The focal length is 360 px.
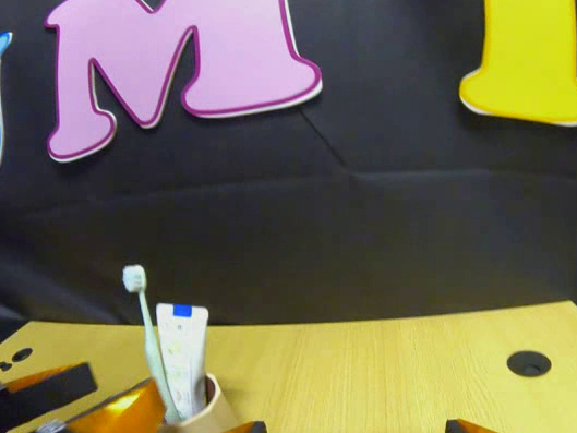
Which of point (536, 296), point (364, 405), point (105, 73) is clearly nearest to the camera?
point (364, 405)

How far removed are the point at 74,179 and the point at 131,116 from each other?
138 millimetres

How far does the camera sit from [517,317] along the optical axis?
38.6 cm

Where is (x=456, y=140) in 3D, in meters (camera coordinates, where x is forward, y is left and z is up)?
(0.343, -0.177, 0.101)

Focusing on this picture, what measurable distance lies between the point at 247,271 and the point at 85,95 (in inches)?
13.67

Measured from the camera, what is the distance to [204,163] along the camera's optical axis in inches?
15.64

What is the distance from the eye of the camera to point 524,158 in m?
0.33

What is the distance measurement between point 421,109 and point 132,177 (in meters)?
0.35

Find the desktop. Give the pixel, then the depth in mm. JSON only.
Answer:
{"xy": [371, 381], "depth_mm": 333}

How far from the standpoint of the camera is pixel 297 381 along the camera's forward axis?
357 millimetres

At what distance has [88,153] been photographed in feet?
1.30

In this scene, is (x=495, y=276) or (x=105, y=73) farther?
(x=495, y=276)

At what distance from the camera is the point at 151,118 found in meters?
0.38

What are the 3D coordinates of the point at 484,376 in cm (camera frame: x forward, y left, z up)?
(29.2, -20.6, -19.0)

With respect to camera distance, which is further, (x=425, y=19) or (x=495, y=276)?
(x=495, y=276)

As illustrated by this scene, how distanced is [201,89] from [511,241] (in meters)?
0.42

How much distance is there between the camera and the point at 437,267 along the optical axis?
413mm

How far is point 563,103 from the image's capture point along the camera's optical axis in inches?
11.22
